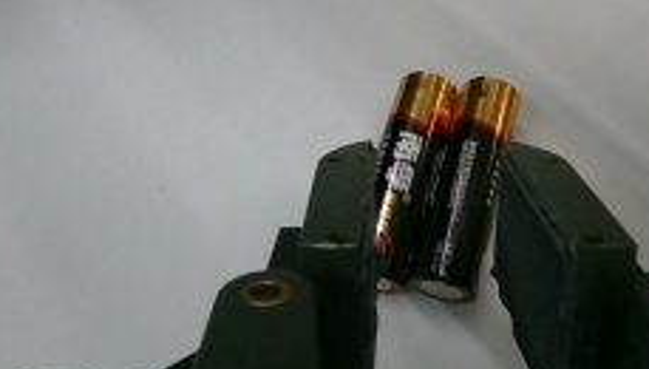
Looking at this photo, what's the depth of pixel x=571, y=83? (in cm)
14.5 cm
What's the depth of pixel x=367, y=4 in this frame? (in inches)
6.7 in
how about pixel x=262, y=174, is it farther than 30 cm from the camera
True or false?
False
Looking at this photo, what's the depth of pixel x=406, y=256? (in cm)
12.4 cm
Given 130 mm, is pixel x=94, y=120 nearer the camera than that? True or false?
False
